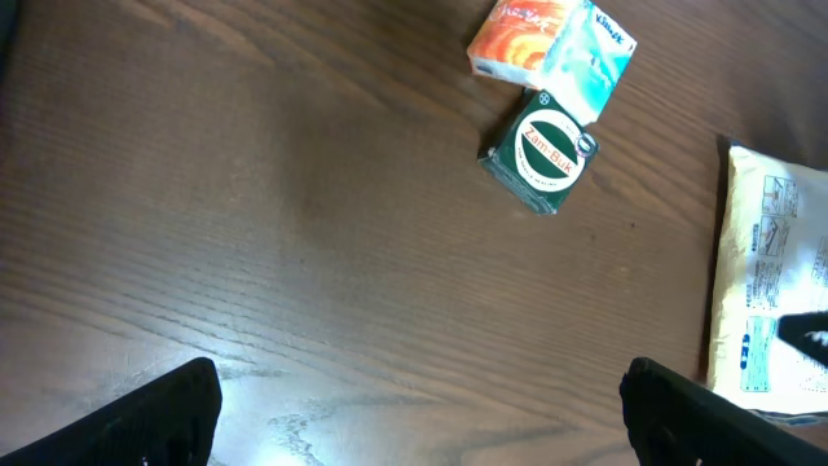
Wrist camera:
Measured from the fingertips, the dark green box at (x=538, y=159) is 22.3 cm away.
